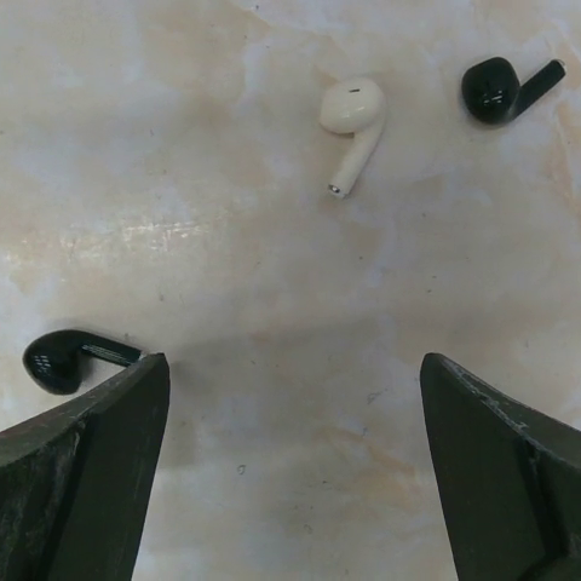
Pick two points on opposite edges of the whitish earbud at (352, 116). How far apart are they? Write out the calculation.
Actual size ≈ 2.8 cm
Edges: (352, 79), (352, 185)
Size in the image = 185 − 79 = 106 px
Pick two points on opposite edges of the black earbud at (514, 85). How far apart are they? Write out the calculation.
Actual size ≈ 1.6 cm
Edges: (500, 57), (526, 107)
Size in the image = √((526 − 500)² + (107 − 57)²) = 56 px
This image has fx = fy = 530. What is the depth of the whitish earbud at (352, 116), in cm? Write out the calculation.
Depth = focal length × actual size / size in the image = 530 × 2.8 / 106 = 14.0 cm
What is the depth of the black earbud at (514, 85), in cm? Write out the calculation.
Depth = focal length × actual size / size in the image = 530 × 1.6 / 56 = 15.1 cm
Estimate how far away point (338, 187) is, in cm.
14.8
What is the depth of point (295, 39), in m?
0.148
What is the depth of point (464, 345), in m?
0.160
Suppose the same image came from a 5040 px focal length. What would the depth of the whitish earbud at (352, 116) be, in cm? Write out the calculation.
Depth = focal length × actual size / size in the image = 5040 × 2.8 / 106 = 133.1 cm
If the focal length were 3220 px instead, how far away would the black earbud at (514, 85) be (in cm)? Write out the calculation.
Depth = focal length × actual size / size in the image = 3220 × 1.6 / 56 = 92.0 cm
